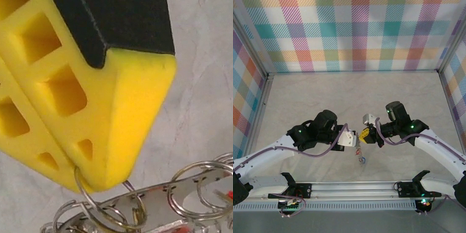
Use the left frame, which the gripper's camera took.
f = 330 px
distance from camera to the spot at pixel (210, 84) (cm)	32.0
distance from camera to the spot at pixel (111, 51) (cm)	6.5
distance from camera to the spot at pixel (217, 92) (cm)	31.5
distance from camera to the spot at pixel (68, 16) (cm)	6.4
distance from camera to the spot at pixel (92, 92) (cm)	7.0
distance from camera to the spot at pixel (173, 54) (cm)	9.1
